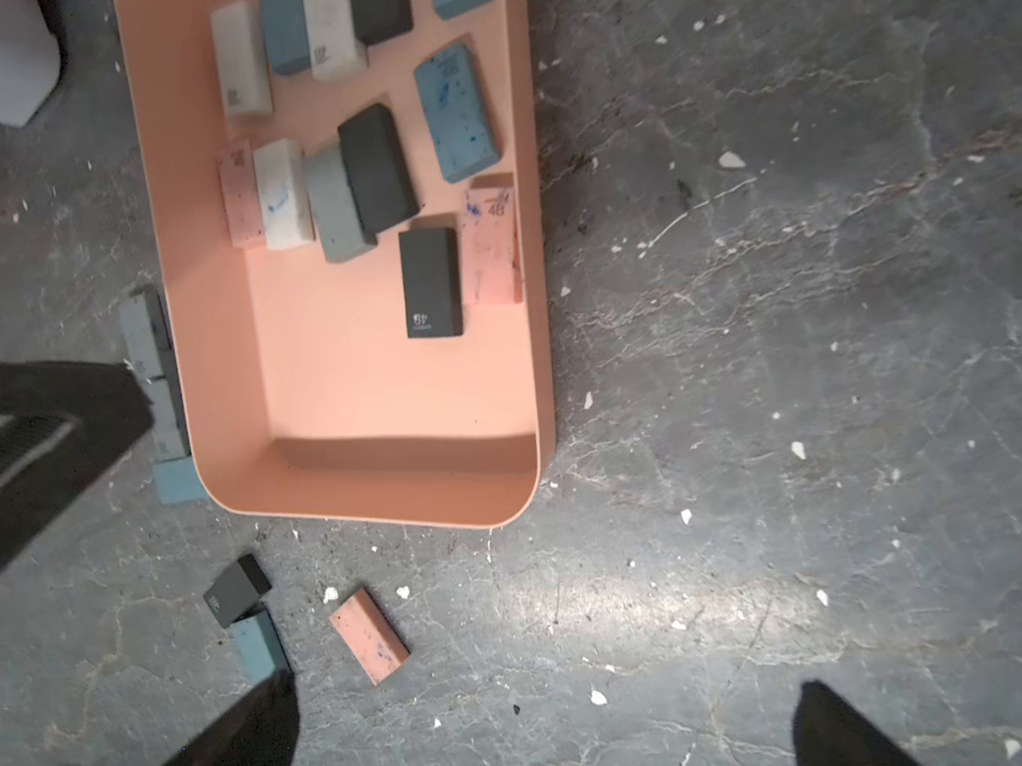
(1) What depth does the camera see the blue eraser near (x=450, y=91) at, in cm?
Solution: 21.1 centimeters
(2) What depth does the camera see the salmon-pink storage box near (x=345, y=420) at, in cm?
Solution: 27.0 centimeters
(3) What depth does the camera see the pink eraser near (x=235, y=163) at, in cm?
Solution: 25.6 centimeters
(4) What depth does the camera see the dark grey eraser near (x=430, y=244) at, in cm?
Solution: 22.4 centimeters
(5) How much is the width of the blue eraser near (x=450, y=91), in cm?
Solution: 2.6 centimeters
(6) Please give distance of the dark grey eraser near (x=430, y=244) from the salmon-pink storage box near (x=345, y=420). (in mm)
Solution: 103 millimeters
